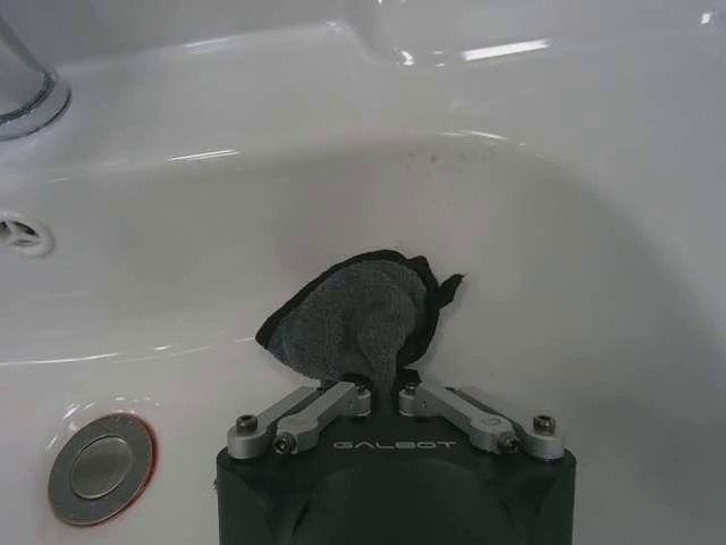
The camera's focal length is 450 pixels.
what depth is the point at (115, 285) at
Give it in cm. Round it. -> 24
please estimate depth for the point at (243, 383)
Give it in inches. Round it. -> 10
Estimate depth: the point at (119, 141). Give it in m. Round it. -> 0.21
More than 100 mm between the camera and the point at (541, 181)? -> yes
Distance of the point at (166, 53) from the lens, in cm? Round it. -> 24
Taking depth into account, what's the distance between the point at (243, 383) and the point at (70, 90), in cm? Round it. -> 18
